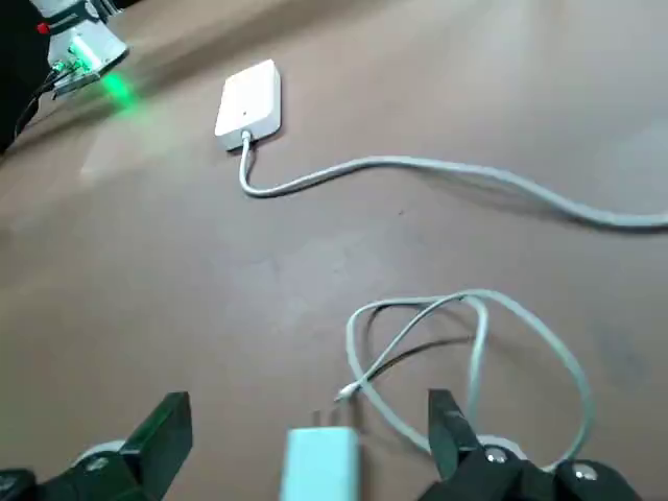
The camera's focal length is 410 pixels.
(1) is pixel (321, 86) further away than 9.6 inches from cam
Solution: Yes.
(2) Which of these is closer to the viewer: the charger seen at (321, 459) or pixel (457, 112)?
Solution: The charger seen at (321, 459).
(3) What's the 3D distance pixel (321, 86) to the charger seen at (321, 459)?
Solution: 50.7 centimeters.
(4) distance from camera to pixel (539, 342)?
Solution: 26.1 centimeters.
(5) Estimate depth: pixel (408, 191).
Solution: 39.0 centimeters.
